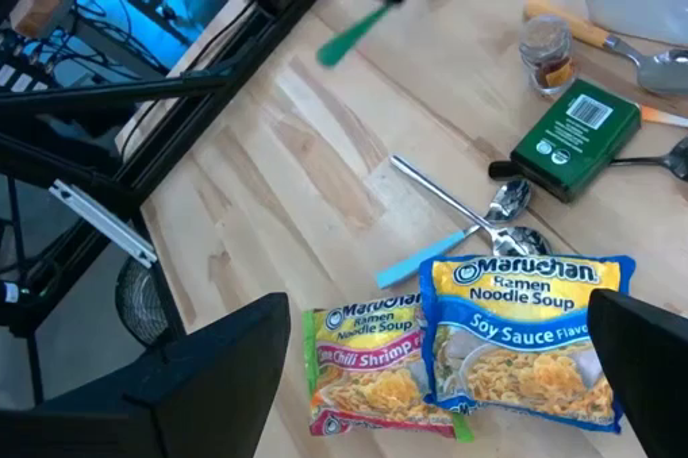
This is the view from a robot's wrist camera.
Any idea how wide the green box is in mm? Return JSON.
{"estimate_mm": 84}
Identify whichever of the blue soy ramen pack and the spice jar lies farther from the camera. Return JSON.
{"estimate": "spice jar"}
